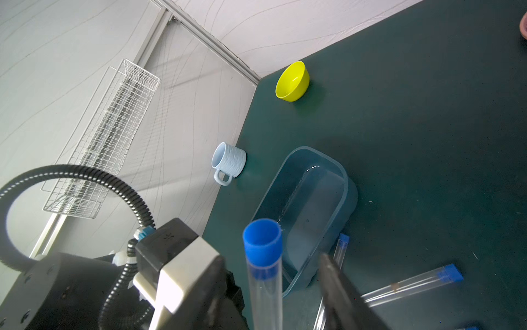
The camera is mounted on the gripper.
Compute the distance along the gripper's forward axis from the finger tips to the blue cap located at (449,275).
7.7 cm
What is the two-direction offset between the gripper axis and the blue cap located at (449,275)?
20.6 cm to the right, then 12.1 cm down
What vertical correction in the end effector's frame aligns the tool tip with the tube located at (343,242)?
16.4 cm down
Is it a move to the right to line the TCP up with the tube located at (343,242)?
Yes
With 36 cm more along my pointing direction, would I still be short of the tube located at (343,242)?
No
